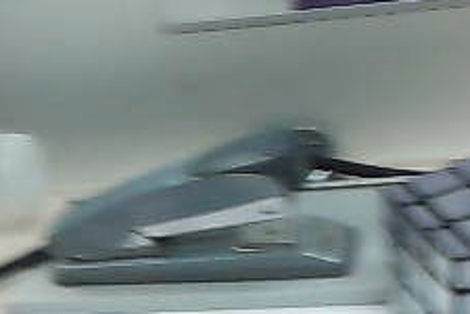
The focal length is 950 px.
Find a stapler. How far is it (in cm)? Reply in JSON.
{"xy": [212, 216], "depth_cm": 39.6}
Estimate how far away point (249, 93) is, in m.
0.454
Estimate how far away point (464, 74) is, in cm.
43.2
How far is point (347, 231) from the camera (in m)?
0.412
